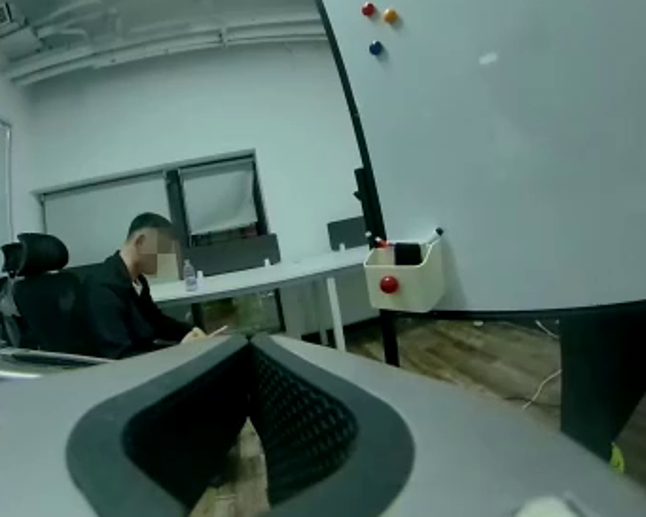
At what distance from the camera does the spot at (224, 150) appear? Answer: 2.15 metres
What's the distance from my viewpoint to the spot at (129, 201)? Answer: 2.05 metres
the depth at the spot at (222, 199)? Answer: 2.38 metres
